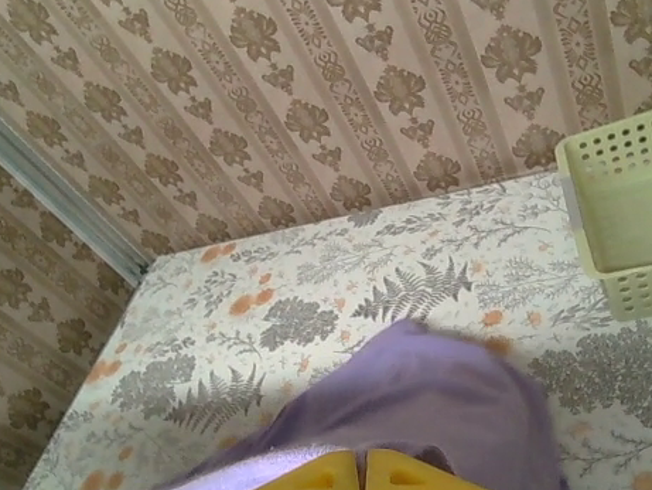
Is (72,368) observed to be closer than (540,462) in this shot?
No

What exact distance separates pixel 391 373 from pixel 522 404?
0.146 meters

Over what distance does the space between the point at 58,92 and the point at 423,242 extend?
0.585 metres

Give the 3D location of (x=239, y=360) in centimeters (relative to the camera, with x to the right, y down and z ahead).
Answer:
(-11.5, 15.5, 74.4)

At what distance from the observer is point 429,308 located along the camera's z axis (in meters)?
0.644

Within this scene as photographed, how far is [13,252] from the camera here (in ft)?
3.020

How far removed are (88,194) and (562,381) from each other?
0.845 m

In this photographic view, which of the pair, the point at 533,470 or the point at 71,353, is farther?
the point at 71,353

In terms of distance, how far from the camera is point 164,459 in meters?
0.685

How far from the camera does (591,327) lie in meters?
0.522

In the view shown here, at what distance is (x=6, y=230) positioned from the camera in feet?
3.015

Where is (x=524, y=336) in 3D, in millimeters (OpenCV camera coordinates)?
(203, 94, 554)

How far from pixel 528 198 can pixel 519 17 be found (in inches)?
8.37

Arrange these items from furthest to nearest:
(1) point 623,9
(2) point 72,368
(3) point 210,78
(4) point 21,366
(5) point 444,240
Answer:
(2) point 72,368 → (4) point 21,366 → (3) point 210,78 → (5) point 444,240 → (1) point 623,9

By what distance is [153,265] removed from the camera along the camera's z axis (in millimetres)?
1054

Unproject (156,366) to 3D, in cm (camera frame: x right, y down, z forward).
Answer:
(-25.3, 18.1, 82.9)

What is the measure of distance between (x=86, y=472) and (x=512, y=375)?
57.6 centimetres

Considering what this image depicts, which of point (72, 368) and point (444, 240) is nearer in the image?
point (444, 240)

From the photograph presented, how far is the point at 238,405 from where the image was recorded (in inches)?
27.06

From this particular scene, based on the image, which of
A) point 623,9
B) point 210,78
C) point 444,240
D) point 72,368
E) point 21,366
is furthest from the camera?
point 72,368

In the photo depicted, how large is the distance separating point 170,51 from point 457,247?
454 mm

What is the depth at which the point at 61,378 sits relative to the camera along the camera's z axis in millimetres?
948

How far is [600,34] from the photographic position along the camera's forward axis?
0.592 meters
